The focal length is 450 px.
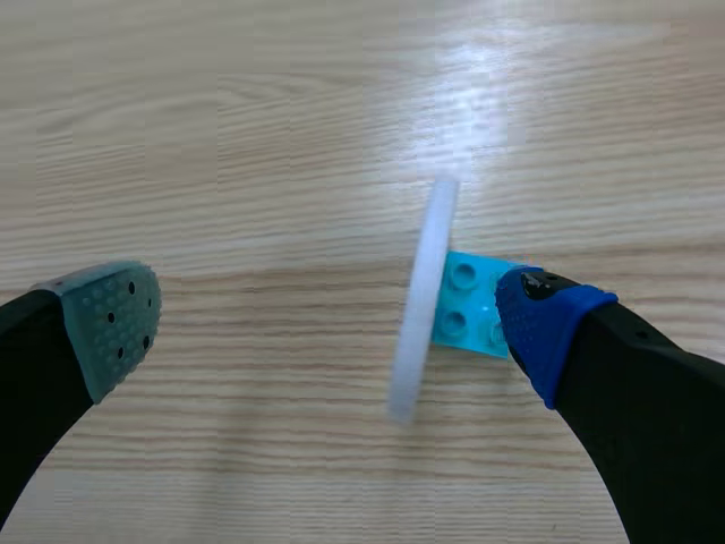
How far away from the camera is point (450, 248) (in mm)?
178

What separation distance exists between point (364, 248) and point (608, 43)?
129 mm

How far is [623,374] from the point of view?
76mm

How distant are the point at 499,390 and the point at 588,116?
4.48 inches

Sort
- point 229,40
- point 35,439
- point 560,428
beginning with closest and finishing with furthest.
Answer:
point 35,439 → point 560,428 → point 229,40

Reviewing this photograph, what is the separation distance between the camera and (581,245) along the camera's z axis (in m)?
0.170

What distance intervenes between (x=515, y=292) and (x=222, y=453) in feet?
0.470

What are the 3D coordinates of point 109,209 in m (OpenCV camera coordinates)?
(-0.123, -0.029, 0.208)

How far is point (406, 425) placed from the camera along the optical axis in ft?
0.568

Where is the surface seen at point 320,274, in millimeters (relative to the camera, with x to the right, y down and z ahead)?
(-21, 2, 186)

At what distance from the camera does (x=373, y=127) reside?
0.190 meters

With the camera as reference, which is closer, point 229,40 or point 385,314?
point 385,314

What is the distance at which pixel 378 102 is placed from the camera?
19.1 cm

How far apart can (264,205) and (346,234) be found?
1.55 inches

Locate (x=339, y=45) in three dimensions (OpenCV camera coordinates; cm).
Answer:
(-1.4, -10.0, 19.7)

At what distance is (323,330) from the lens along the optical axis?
18.4 centimetres

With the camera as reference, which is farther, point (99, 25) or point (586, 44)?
point (99, 25)

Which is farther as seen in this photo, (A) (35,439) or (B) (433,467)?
(B) (433,467)

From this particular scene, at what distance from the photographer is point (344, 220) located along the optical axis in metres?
0.187

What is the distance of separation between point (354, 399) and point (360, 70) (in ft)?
0.461

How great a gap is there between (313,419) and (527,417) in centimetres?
8.4

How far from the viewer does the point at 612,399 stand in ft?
0.261

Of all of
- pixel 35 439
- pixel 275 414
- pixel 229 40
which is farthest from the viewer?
pixel 229 40
